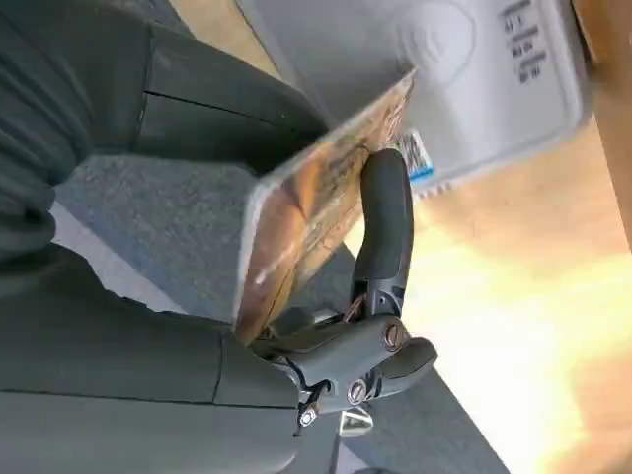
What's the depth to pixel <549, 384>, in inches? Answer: 10.3 inches.
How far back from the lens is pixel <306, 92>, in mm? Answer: 140 millimeters.
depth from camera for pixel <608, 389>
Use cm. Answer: 25.5 centimeters.
